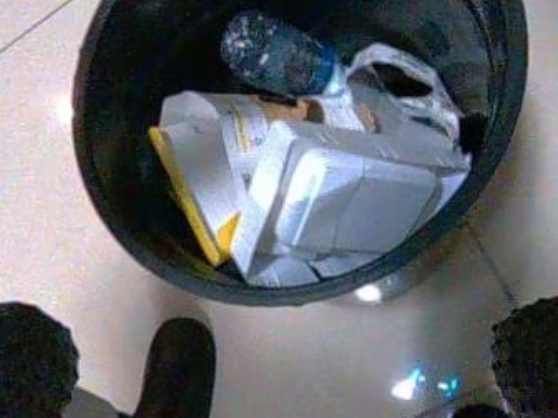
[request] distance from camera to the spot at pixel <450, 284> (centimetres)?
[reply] 55.5
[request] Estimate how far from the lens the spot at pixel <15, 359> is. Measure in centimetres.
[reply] 8.4
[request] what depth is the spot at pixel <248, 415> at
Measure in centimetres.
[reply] 58.5
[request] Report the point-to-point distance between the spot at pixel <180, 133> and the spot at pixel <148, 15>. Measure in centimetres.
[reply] 7.5
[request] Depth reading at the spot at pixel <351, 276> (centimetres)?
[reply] 31.6
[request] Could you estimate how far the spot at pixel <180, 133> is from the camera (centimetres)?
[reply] 44.2
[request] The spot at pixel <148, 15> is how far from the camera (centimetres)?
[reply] 42.5
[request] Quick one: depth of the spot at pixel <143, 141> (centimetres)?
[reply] 44.3
